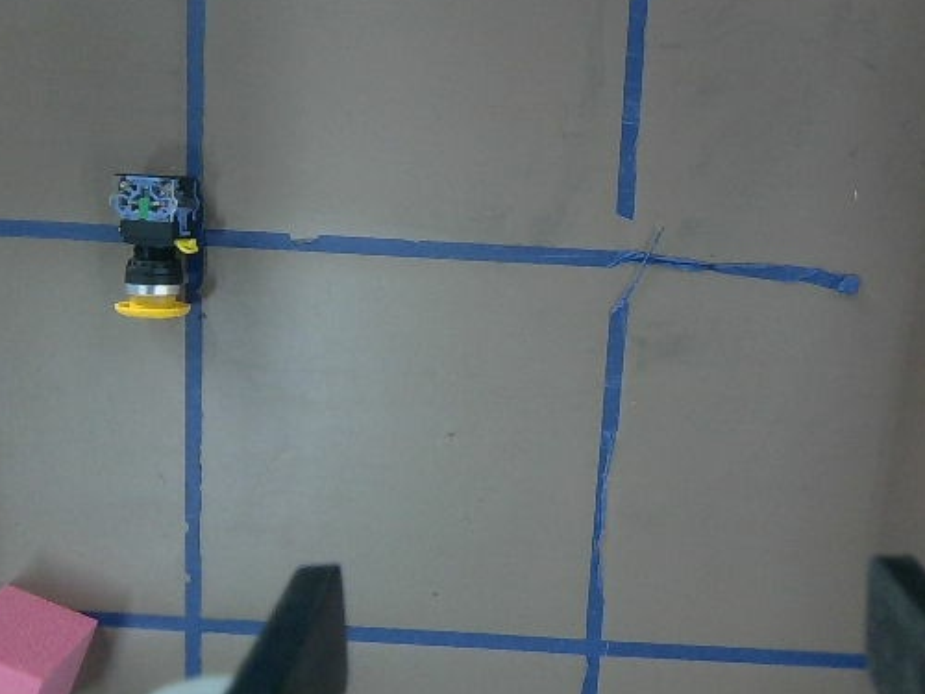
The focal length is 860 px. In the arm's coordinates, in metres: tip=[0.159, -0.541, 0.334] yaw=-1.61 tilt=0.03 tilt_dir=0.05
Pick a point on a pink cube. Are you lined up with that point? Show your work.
Pink cube: at (12, 657)
Where the gripper would land: (564, 329)
Error right in the picture ≈ -0.304 m
Error up in the picture ≈ -0.168 m
Picture right, in the arm's axes = (cos(yaw), sin(yaw)) = (cos(-1.61), sin(-1.61)) = (-0.039, -0.999)
Picture up, in the arm's axes = (-sin(yaw), cos(yaw)) = (0.999, -0.039)
Move = error right * picture right + error up * picture up = -0.304 * (-0.039, -0.999) + (-0.168) * (0.999, -0.039) = (-0.156, 0.310) m
New position = tip + move = (0.159, -0.541) + (-0.156, 0.310) = (0.003, -0.231) m
Length of the move = sqrt((-0.156)^2 + 0.310^2) = 0.347 m
Lined up (within 0.02 m)? 0.347 >= 0.02, so no
